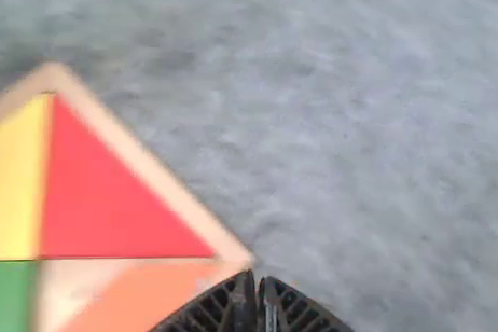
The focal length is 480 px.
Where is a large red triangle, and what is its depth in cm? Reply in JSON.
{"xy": [101, 213], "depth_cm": 19.7}
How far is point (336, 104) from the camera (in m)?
0.246
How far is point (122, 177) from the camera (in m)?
0.203
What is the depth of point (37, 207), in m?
0.190
